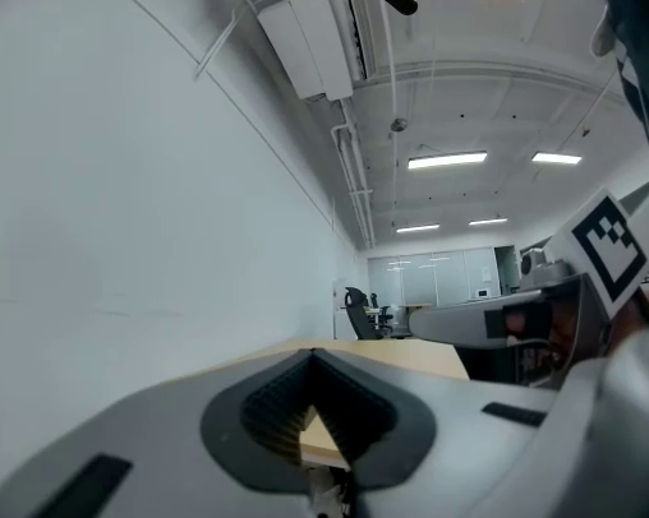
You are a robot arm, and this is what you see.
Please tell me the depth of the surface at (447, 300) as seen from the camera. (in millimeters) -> 4528 millimeters
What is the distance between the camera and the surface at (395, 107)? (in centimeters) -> 160.1 centimeters
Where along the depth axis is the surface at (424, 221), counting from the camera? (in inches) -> 201.3 inches
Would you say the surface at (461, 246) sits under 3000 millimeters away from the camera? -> no
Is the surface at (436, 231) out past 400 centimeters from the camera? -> yes
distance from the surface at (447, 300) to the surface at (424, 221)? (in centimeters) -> 222.6 centimeters
